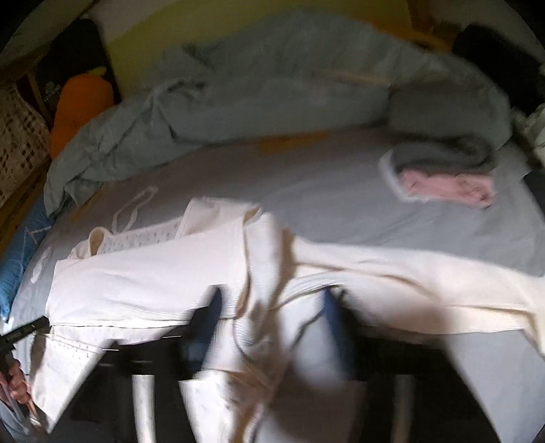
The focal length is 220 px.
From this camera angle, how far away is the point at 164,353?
0.212 ft

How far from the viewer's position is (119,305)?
19.3 cm

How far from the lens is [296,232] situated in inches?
8.54

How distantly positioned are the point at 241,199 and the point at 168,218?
0.390 feet

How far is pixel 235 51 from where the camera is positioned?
0.560 metres

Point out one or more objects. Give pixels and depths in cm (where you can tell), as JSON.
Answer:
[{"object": "rumpled grey-green duvet", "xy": [274, 93], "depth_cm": 35.8}, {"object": "orange cushion", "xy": [82, 100]}, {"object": "garment", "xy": [149, 278], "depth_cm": 21.0}]

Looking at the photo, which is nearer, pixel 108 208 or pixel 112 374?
pixel 112 374

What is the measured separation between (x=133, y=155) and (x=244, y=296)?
523mm

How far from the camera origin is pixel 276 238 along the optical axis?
182mm

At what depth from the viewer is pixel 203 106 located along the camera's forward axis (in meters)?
0.390

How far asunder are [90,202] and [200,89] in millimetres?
440

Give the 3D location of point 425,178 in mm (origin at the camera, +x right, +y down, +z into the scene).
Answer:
(175, -51, 204)

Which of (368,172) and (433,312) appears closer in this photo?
(433,312)

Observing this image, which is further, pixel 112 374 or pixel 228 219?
pixel 228 219

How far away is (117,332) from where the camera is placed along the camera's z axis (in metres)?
0.169

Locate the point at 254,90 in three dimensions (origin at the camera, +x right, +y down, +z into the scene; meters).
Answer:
(-0.035, -0.257, 0.374)

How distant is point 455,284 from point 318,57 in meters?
0.541

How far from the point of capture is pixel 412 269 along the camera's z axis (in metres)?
0.132
